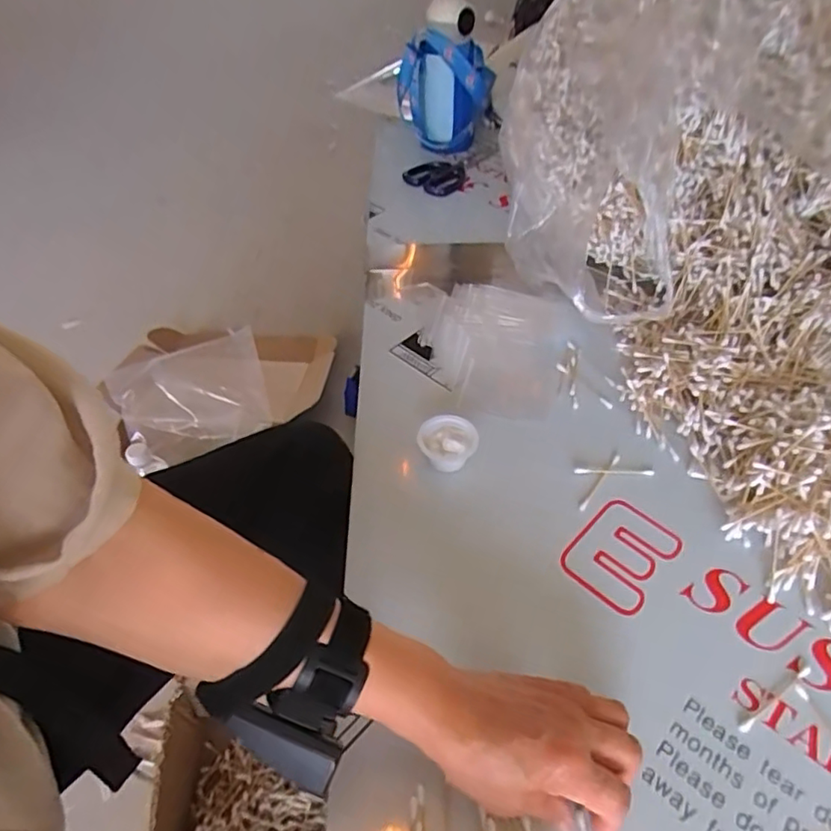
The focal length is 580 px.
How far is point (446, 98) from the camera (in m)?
0.90
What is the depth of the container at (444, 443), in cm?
53.8
